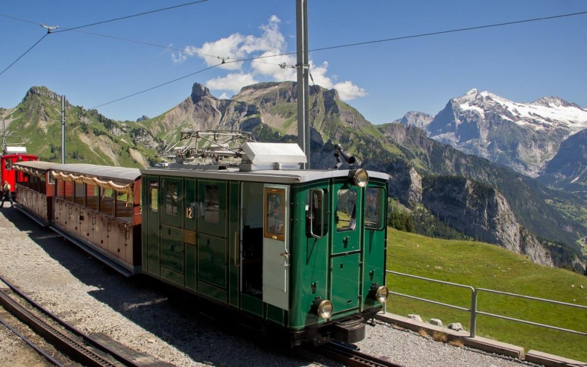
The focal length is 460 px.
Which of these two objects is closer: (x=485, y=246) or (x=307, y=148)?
(x=307, y=148)

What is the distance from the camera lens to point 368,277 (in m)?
9.76

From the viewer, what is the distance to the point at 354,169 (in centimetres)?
910

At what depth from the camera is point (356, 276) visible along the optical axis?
945 centimetres

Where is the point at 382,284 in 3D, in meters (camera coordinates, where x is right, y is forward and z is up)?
(1.94, 10.05, -2.20)

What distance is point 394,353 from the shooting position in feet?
31.3

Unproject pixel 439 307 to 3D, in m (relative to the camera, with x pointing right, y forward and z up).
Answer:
(6.87, 21.70, -5.86)

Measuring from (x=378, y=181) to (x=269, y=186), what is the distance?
251 cm

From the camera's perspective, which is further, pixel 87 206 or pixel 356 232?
pixel 87 206

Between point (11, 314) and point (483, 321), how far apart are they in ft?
58.1

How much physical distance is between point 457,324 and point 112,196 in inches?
478

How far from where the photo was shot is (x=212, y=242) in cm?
1030

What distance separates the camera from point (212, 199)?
33.9 ft

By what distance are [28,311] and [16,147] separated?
107 feet

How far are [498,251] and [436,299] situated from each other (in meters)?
13.7

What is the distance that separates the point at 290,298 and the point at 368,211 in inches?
101

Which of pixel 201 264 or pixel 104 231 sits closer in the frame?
pixel 201 264

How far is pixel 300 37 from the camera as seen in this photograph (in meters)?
12.2

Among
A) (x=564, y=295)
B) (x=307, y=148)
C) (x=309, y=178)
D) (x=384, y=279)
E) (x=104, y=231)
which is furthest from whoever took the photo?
(x=564, y=295)

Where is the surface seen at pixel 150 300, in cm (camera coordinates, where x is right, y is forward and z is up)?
(-412, 1327, -337)

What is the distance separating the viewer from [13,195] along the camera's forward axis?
37.5 meters

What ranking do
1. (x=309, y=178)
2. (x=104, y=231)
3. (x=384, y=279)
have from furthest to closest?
1. (x=104, y=231)
2. (x=384, y=279)
3. (x=309, y=178)

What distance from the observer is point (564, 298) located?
24062 mm
